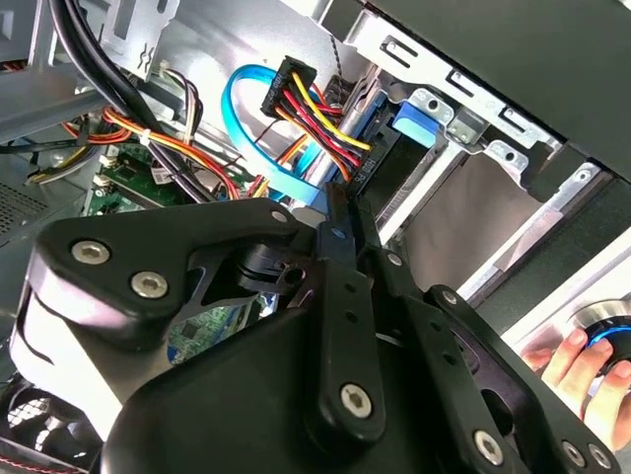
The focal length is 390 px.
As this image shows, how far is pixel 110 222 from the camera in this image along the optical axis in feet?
0.265

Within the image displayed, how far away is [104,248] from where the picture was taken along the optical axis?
2.92 inches

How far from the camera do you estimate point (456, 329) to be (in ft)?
0.357

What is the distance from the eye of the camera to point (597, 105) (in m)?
0.120

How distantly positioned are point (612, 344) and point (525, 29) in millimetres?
332

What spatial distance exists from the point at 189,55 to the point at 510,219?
25.1 cm

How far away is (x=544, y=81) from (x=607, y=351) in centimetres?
31.4

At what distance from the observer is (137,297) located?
6.8 cm

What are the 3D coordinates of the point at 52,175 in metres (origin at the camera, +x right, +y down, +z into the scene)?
(-0.217, -0.049, 0.320)

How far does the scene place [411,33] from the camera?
119 mm

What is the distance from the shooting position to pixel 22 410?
0.318 meters

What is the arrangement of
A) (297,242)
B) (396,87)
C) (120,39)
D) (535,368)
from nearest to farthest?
1. (297,242)
2. (396,87)
3. (120,39)
4. (535,368)

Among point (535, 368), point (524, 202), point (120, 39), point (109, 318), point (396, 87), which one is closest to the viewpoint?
point (109, 318)

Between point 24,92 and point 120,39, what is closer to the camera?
point 24,92

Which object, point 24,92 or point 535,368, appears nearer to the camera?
point 24,92

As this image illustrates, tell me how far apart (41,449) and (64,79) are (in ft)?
0.910

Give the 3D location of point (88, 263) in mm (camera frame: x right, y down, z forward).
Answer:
(-41, 5, 70)

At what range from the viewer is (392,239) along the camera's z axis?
0.334 metres

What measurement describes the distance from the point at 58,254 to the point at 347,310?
0.057 meters

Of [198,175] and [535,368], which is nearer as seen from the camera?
[198,175]

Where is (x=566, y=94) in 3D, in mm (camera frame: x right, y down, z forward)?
(78, -44, 120)

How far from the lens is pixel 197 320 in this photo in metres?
0.403

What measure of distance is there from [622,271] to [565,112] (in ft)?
0.977
